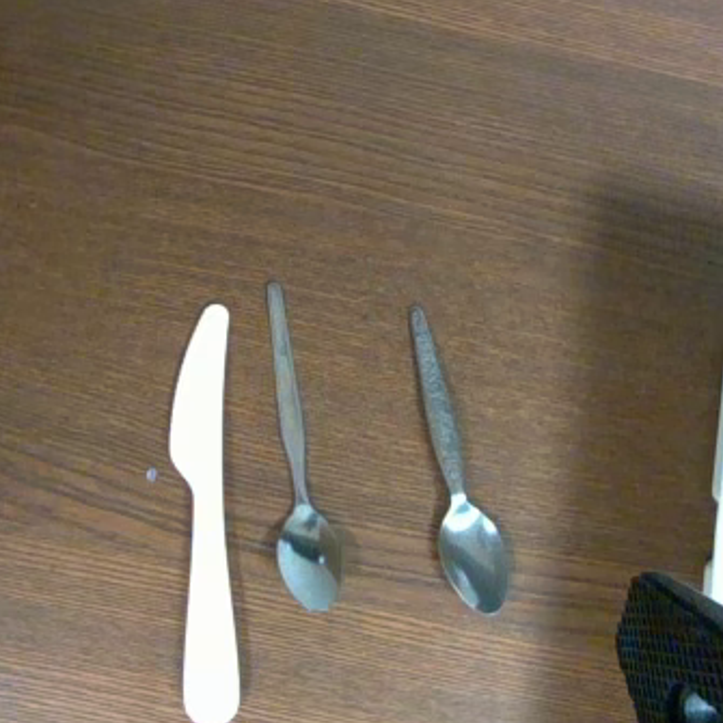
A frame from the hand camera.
Compared with the jaws, is the white knife located at (195, 424) on the left or the right?

Left

Is the steel spoon located at (473, 551) positioned less than 0.09 meters from the arm's fingertips?

No

How far is it, along the gripper's heading, from the fingertips to the white knife located at (195, 424)?

About 0.192 meters

